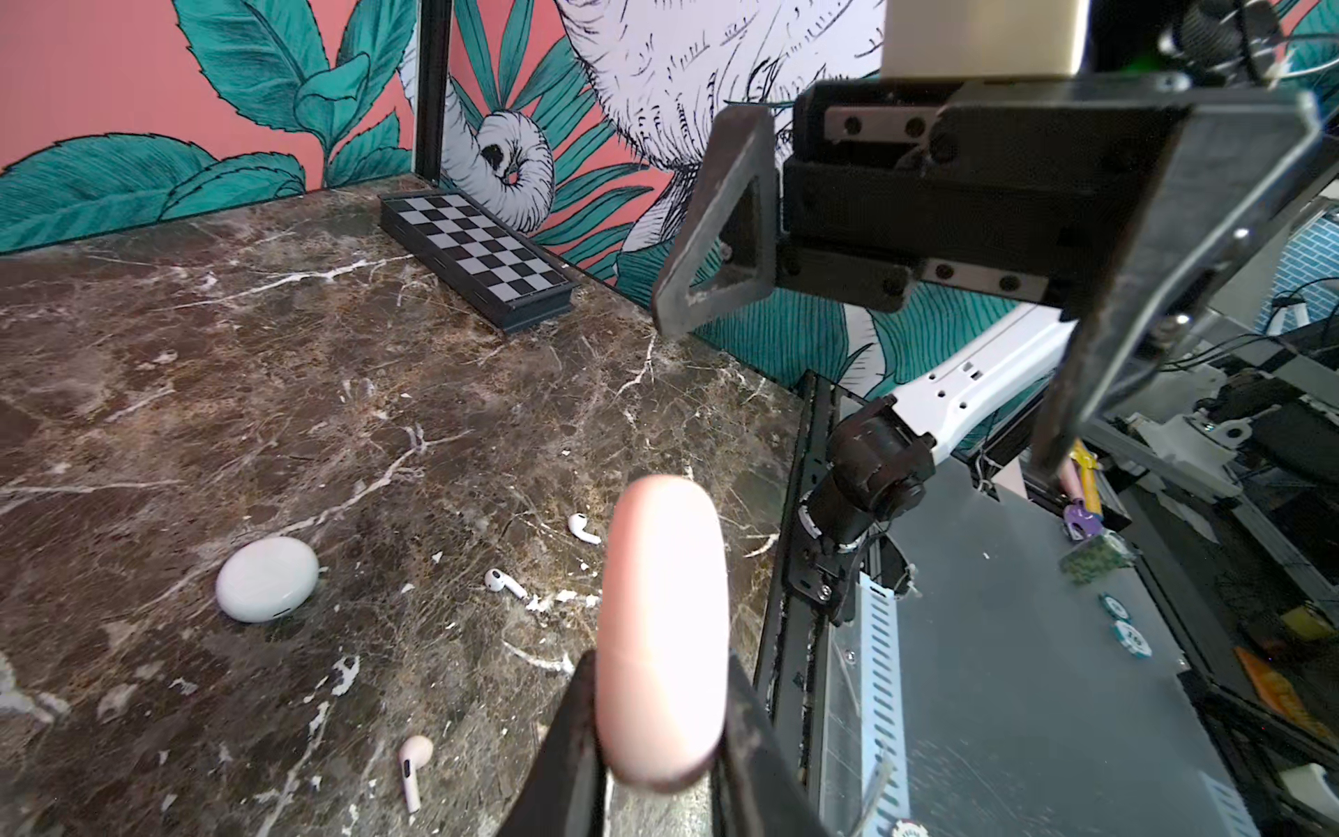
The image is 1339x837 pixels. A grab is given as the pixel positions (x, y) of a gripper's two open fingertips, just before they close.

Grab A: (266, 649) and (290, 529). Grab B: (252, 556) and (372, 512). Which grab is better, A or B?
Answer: A

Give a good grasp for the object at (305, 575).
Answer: [[195, 615], [336, 560]]

